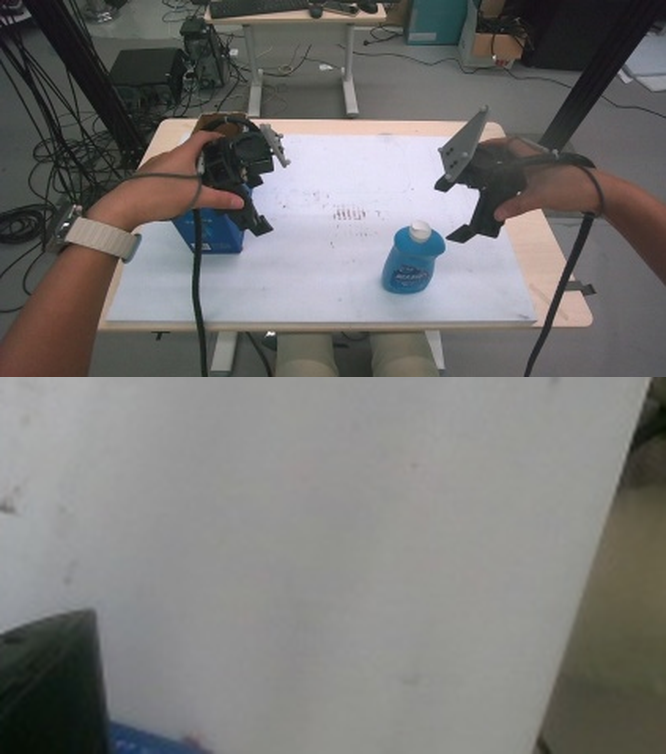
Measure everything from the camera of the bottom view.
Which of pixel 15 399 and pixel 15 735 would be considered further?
pixel 15 399

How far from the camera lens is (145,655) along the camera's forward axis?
32.2 centimetres

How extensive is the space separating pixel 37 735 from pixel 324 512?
24.4 centimetres

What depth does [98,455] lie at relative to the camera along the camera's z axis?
1.060ft

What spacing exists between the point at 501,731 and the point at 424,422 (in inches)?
5.47

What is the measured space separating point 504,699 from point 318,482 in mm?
125

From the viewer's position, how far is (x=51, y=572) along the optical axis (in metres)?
0.324

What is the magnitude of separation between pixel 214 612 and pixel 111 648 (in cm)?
5.0

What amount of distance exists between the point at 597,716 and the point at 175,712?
0.741m

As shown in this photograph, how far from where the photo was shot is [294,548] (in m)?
0.319

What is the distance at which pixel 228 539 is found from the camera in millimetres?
320

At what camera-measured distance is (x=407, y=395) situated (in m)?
0.316

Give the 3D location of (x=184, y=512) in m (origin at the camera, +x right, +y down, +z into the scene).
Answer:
(-0.065, -0.023, 0.321)

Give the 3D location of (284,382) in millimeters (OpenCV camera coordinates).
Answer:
(-21, -79, 319)

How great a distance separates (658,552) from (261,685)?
0.860ft

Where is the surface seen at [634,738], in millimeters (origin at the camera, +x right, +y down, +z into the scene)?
(390, 224, 921)

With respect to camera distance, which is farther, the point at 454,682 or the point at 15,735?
the point at 454,682

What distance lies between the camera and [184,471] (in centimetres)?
32.1

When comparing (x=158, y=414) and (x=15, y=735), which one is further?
(x=158, y=414)

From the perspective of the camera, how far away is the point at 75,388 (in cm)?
32.3

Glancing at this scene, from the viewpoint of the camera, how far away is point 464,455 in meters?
0.315
